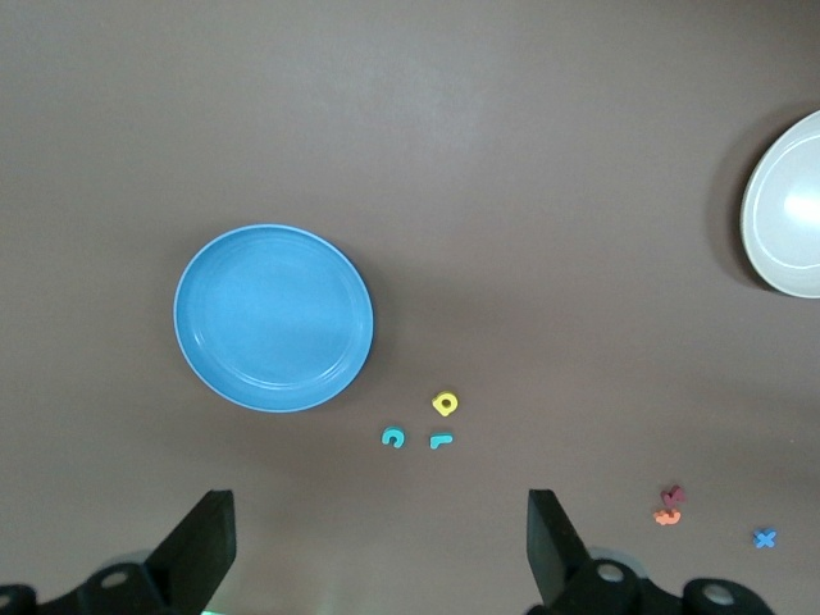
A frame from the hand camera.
Q1. What is the two-direction offset between the gripper axis and the blue plate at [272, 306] (cm)? Use a full sentence.
A1. To face the blue plate head-on, the hand should translate 13.7cm to the left and 3.8cm up.

Q2. Determine the axial distance between the fingertips and the blue plate. (Unit: cm) Use a full sentence.
A2. Moving straight along its axis, the tool tip reaches the level of the blue plate after 35.6cm.

